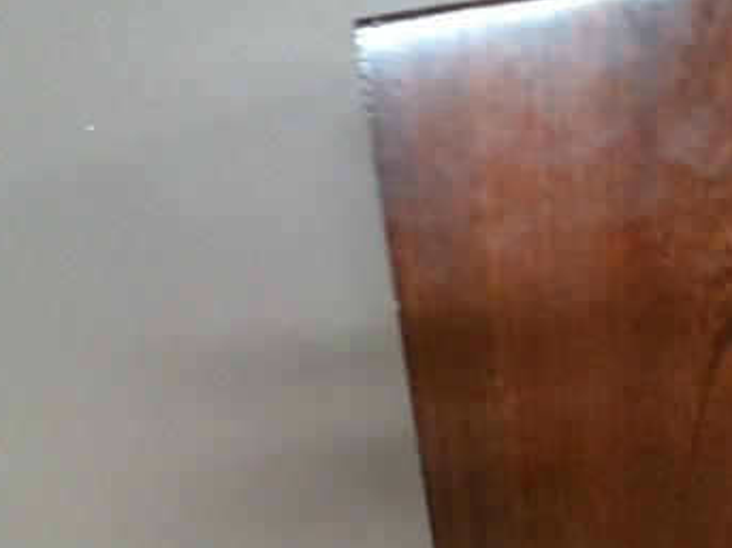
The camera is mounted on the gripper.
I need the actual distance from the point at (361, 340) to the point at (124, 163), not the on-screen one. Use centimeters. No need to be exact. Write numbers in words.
Nineteen centimetres.

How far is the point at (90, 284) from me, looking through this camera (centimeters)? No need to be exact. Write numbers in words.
Fifty-eight centimetres.

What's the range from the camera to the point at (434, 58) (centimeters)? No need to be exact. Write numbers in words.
Thirty-three centimetres.

